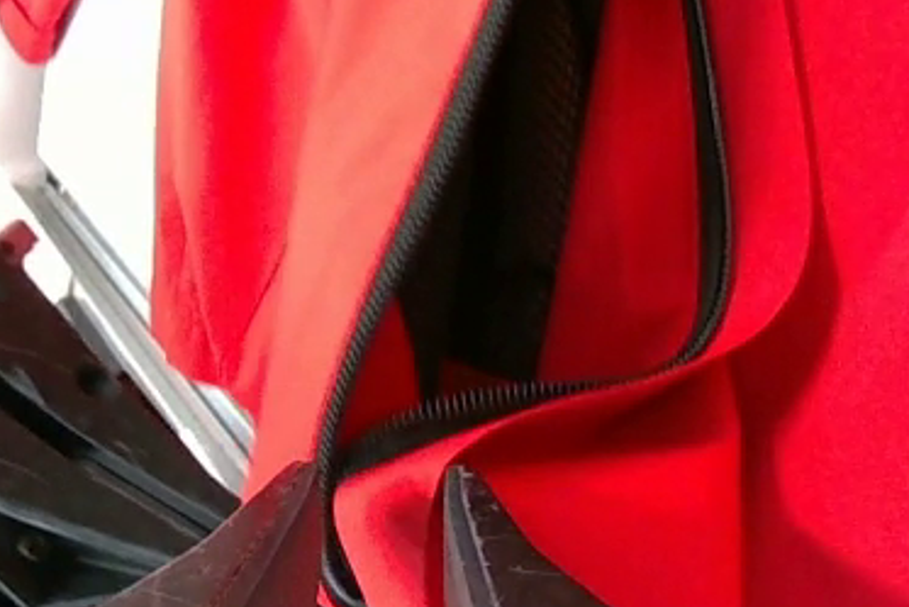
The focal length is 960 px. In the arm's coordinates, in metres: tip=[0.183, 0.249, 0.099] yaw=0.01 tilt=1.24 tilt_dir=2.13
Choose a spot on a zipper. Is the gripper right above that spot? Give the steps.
Zipper: at (439, 418)
Going straight down, the gripper lands at: (403, 485)
Offset right in the image ~ -0.002 m
Offset up in the image ~ 0.010 m
Image right, in the arm's axes = (cos(yaw), sin(yaw)) = (cos(0.01), sin(0.01)) = (1.000, 0.010)
Image up, in the arm's axes = (-sin(yaw), cos(yaw)) = (-0.010, 1.000)
Move = offset right * image right + offset up * image up = -0.002 * (1.000, 0.010) + 0.010 * (-0.010, 1.000) = (-0.002, 0.010) m
New position = tip + move = (0.183, 0.249) + (-0.002, 0.010) = (0.181, 0.259) m
Distance to move = sqrt((-0.002)**2 + 0.010**2) = 0.010 m
Lined up (within 0.02 m)? 0.010 < 0.02, so yes
